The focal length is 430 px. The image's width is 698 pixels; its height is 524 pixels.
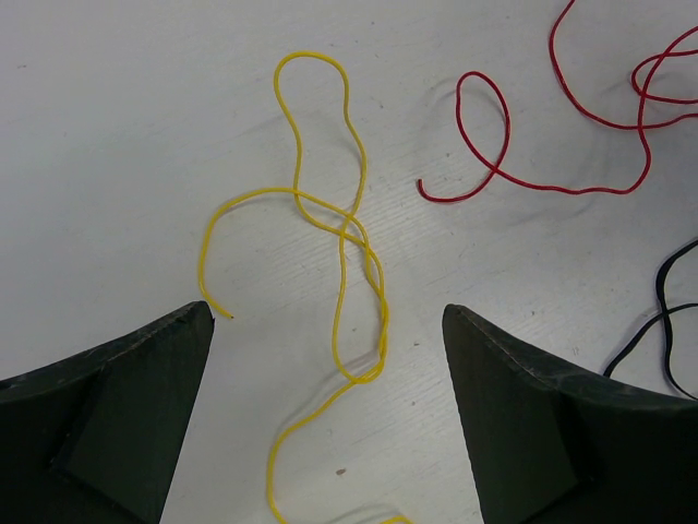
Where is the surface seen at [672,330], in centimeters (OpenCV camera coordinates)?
(26.5, 5.1, 33.9)

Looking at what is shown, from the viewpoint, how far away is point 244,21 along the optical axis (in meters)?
0.323

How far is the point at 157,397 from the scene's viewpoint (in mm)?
110

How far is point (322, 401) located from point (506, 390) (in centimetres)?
23.1

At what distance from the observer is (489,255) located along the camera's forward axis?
328 mm

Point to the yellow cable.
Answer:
[337,317]

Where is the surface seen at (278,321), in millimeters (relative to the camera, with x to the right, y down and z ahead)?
(-45, 40, 309)

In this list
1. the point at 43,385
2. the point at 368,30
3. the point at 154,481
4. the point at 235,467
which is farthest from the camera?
the point at 368,30

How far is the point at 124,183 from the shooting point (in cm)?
30.5

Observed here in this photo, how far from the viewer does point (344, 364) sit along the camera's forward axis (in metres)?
0.311

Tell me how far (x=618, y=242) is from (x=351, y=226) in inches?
8.50

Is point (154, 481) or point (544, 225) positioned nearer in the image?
point (154, 481)

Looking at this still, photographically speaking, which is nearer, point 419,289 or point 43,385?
point 43,385

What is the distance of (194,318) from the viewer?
137 millimetres

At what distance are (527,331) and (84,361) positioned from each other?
1.012 feet

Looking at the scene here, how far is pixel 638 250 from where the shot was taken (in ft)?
1.119

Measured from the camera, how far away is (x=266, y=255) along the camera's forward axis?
311 mm

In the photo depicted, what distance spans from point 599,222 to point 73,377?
14.52 inches
